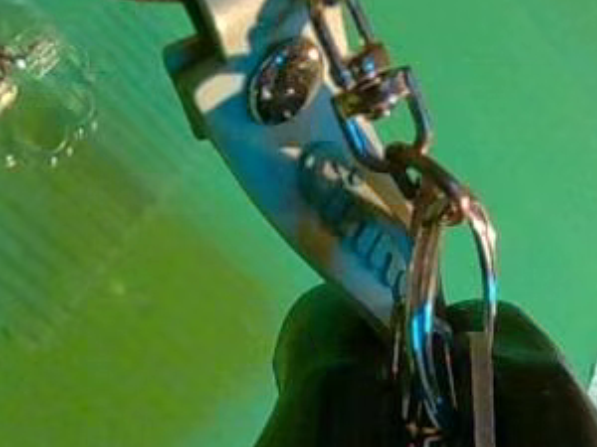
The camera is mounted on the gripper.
[request] Could you check if the keys at <391, 239> is closer to the camera than 100 mm?
[reply] yes
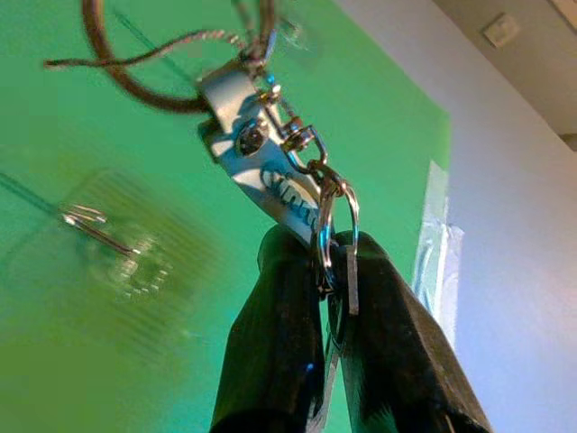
[request] Could you check if the silver tag at <255, 171> is closer to the camera than 54 mm?
[reply] no
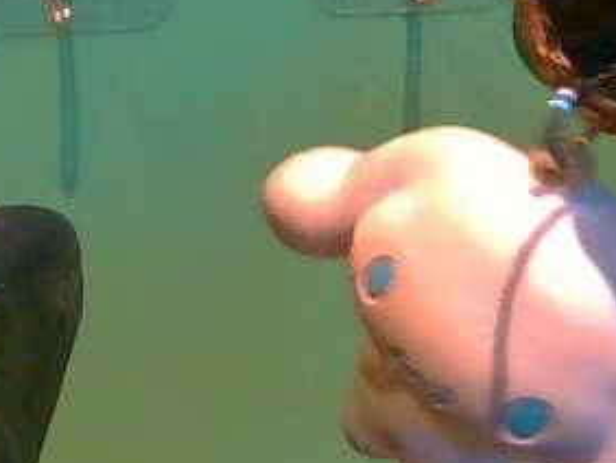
[request] Could you check if the dangling plush charm at <501, 343> is closer to the camera than 35 mm?
[reply] no
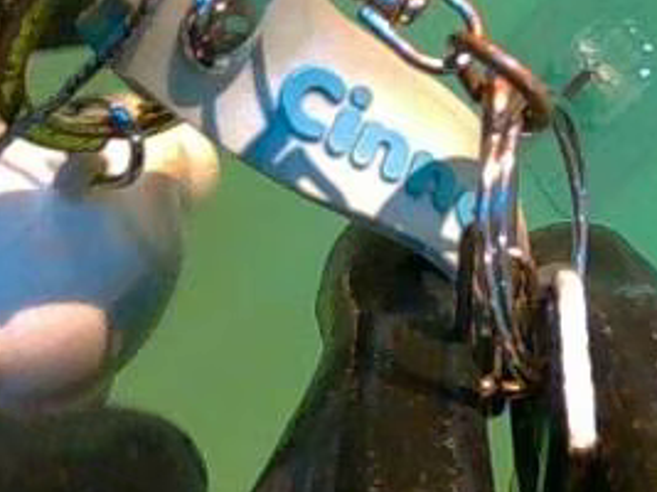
[request] Could you check if the keys at <340, 94> is closer to the camera than 50 mm?
[reply] no
